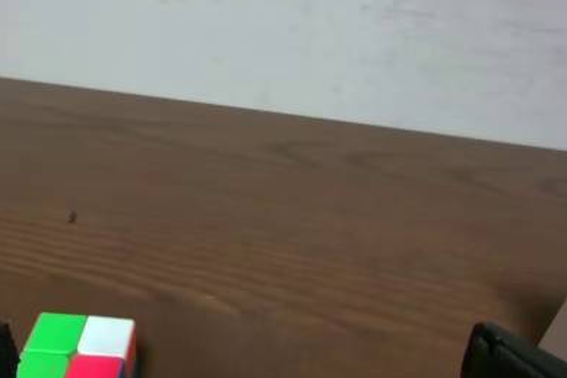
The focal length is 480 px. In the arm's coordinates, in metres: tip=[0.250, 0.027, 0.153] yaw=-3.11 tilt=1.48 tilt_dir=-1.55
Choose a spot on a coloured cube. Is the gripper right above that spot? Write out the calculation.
Coloured cube: at (73, 377)
Going straight down, the gripper lands: below the picture
Offset right in the picture ≈ -0.063 m
Offset up in the picture ≈ 0.074 m
Picture right, in the arm's axes = (cos(yaw), sin(yaw)) = (cos(-3.11), sin(-3.11)) = (-1.000, -0.032)
Picture up, in the arm's axes = (-sin(yaw), cos(yaw)) = (0.032, -1.000)
Move = offset right * picture right + offset up * picture up = -0.063 * (-1.000, -0.032) + 0.074 * (0.032, -1.000) = (0.065, -0.072) m
New position = tip + move = (0.250, 0.027) + (0.065, -0.072) = (0.315, -0.045) m
Distance to move = sqrt(0.065^2 + (-0.072)^2) = 0.097 m
Lined up (within 0.02 m)? 0.097 >= 0.02, so no
